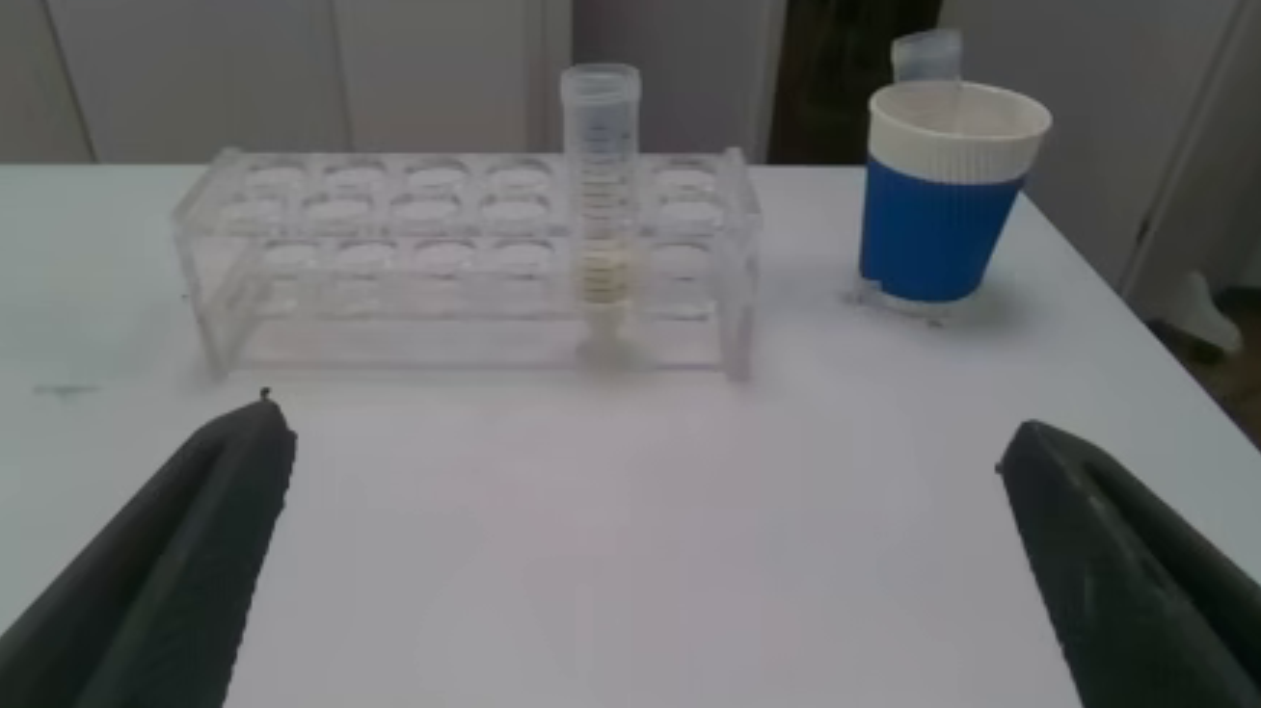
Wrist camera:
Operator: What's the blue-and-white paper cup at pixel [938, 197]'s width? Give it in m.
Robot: 0.064
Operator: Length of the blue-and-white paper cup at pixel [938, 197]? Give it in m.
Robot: 0.103
